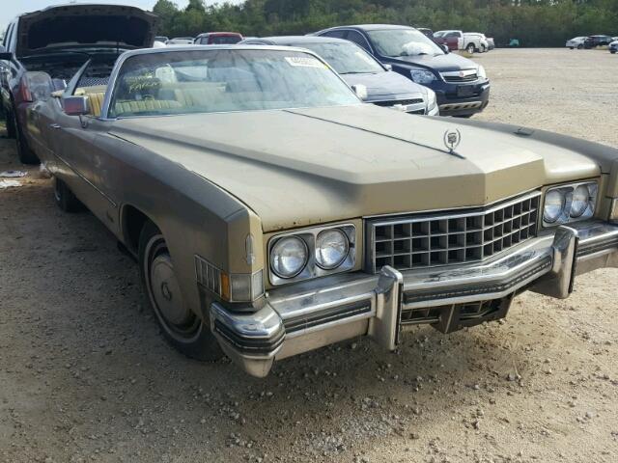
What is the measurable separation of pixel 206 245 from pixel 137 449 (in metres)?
0.90

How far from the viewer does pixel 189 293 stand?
2.67 metres

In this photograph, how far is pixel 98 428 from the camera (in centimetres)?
272

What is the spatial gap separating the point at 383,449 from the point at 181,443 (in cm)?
83

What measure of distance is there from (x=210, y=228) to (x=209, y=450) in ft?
3.02

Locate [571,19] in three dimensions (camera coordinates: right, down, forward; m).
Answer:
(25.08, -20.28, 61.12)

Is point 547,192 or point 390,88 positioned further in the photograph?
point 390,88

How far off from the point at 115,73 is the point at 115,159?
0.95m

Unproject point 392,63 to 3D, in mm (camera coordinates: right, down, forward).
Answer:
(1375, -2774, 10516)

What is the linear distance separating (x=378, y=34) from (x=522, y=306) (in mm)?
8303

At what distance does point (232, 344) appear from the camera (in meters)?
2.38

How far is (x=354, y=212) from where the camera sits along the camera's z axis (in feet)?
8.48

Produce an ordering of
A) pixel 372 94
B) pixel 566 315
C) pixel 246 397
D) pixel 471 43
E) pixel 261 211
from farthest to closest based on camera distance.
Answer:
1. pixel 471 43
2. pixel 372 94
3. pixel 566 315
4. pixel 246 397
5. pixel 261 211

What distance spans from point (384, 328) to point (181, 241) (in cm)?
91

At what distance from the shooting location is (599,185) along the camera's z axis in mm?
3357

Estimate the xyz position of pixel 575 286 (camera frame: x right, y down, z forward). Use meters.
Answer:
(1.73, 0.36, 4.16)

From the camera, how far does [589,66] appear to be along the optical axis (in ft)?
87.7

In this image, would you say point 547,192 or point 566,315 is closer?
point 547,192

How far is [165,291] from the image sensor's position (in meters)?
3.15

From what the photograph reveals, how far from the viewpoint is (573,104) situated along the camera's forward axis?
1339cm

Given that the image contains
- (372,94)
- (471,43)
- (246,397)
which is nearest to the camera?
(246,397)

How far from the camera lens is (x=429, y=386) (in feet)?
9.89

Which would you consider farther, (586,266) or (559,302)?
(559,302)
